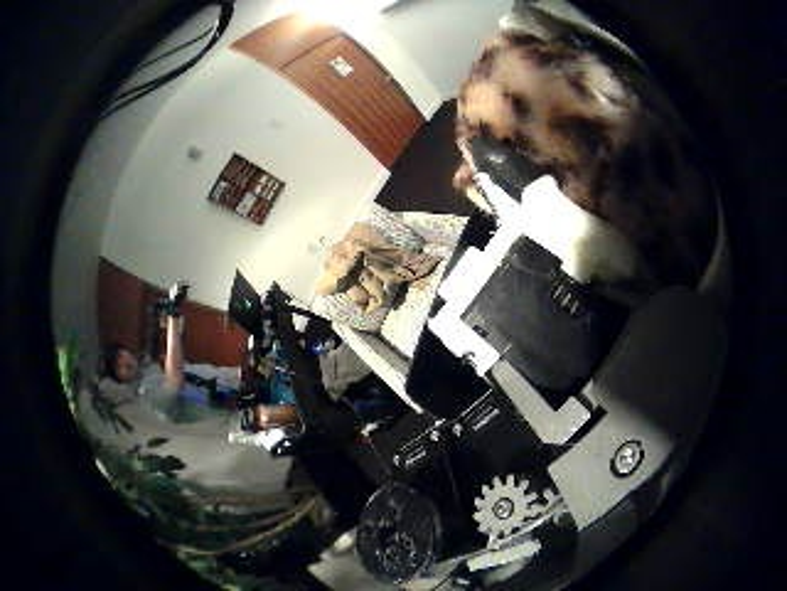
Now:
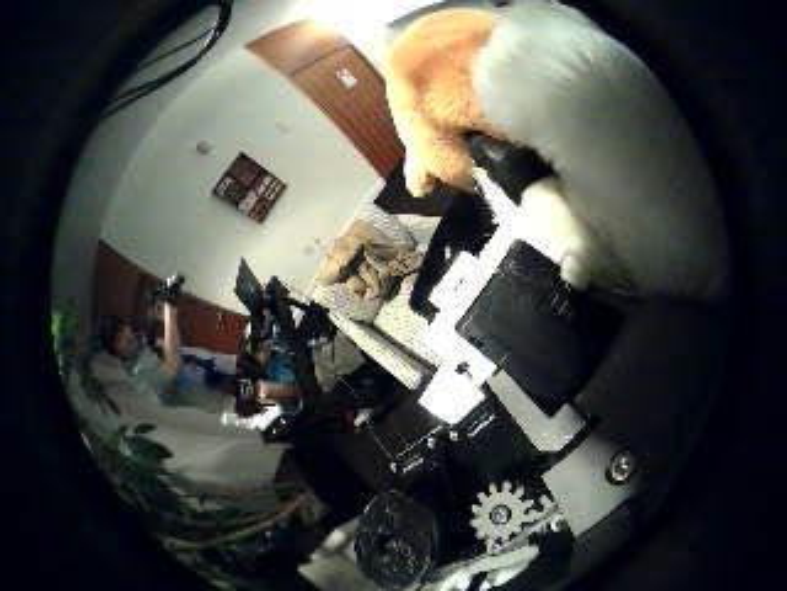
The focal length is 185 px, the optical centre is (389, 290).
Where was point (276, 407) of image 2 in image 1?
[280, 430]
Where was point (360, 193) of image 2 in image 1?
[361, 189]
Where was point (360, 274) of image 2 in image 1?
[362, 283]
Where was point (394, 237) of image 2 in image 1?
[399, 239]
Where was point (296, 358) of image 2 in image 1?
[296, 376]
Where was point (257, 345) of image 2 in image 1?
[259, 358]
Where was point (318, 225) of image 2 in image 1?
[319, 224]
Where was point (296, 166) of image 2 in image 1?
[294, 163]
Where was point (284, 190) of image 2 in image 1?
[282, 189]
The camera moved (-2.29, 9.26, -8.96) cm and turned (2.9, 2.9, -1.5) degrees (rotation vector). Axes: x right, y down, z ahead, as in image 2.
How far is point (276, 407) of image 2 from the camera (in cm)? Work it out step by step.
Match in image 1: (280, 430)
Lens distortion: too large to triangulate
Depth ≈ 55.2 cm
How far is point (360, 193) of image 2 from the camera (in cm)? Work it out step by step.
Match in image 1: (361, 189)
Lens distortion: too large to triangulate
Depth ≈ 241.9 cm
